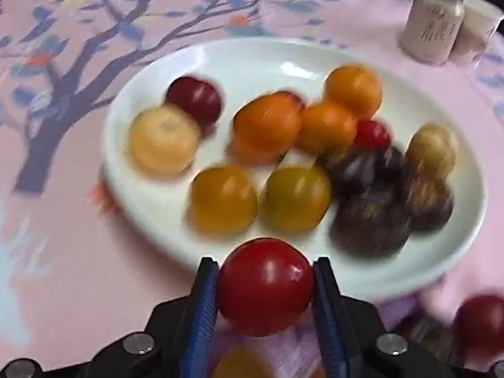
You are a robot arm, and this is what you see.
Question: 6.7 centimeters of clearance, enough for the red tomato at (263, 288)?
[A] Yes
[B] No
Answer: A

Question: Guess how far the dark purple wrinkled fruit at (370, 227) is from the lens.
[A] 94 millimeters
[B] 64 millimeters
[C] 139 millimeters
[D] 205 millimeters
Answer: D

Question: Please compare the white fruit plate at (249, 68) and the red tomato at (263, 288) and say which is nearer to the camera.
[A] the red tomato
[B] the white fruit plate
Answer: A

